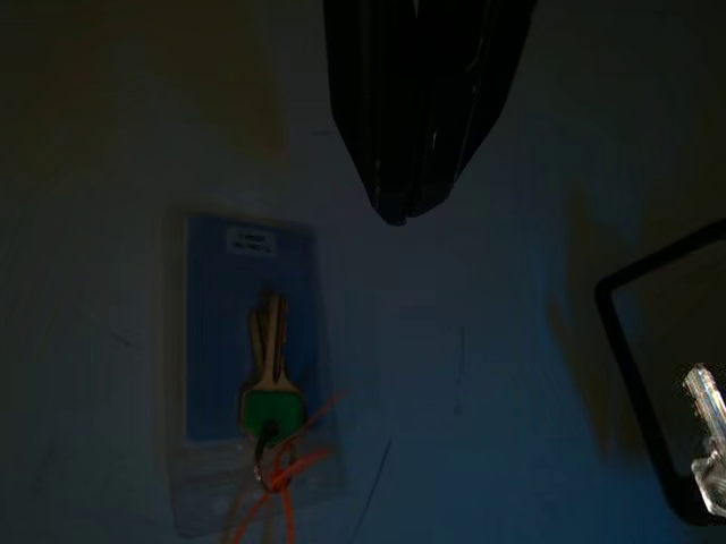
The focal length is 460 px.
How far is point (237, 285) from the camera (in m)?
0.174
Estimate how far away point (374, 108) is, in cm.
7.1
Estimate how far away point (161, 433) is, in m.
0.147
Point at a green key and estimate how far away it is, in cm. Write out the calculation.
Position in the image: (273, 401)
Opposite edges: (272, 295), (272, 444)
Span in pixels = 444 - 295 = 149 px
Real span ≈ 5.4 cm
Distance = focal length * real span / span in pixels = 460 * 5.4 / 149 = 16.7 cm
